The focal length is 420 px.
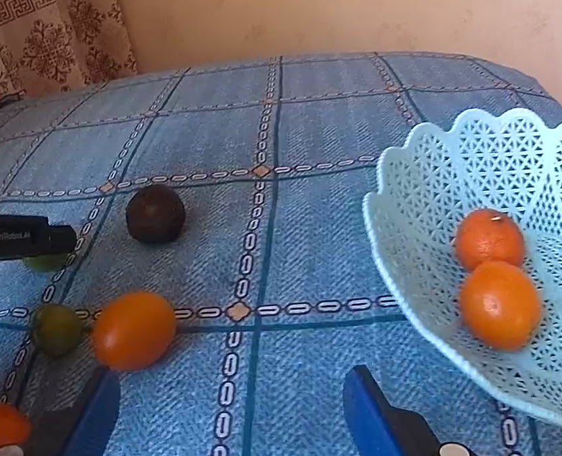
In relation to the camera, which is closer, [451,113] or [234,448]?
[234,448]

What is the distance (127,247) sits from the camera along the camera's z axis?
10.31 inches

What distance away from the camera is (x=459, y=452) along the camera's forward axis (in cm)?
7.4

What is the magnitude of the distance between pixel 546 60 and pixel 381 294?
1181mm

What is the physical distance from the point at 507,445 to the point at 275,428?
104 mm

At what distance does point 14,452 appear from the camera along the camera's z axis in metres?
0.063

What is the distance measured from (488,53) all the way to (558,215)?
992mm

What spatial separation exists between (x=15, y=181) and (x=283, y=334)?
1.014 feet

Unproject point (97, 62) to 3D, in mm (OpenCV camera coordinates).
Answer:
(-496, -479, 1019)

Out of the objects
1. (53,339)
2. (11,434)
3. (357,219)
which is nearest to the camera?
(11,434)

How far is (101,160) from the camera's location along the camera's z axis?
35.2cm

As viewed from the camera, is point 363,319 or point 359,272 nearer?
point 363,319

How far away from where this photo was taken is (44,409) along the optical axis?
17.3 centimetres

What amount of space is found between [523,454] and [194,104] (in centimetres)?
41.1

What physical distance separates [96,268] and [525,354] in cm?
25.4

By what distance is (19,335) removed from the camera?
210mm

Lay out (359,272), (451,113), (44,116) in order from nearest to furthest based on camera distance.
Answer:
(359,272), (451,113), (44,116)

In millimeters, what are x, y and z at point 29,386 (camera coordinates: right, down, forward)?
(-136, 85, 183)

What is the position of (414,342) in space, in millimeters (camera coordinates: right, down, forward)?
(66, 53, 188)

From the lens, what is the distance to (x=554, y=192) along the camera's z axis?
0.761 ft

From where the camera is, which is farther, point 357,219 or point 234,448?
point 357,219

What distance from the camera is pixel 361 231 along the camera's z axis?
9.88 inches

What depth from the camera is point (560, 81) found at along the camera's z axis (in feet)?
3.254
